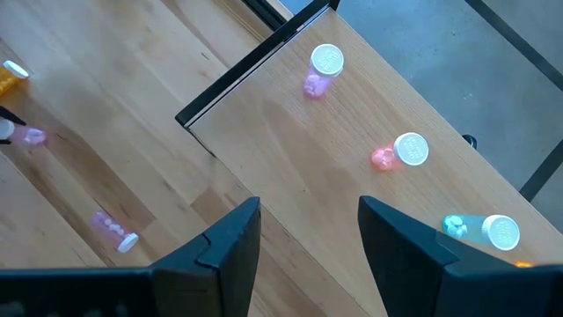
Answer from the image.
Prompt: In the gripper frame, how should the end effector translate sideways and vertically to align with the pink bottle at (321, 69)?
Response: right 0.02m and up 0.04m

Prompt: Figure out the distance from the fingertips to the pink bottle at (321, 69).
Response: ~0.15m

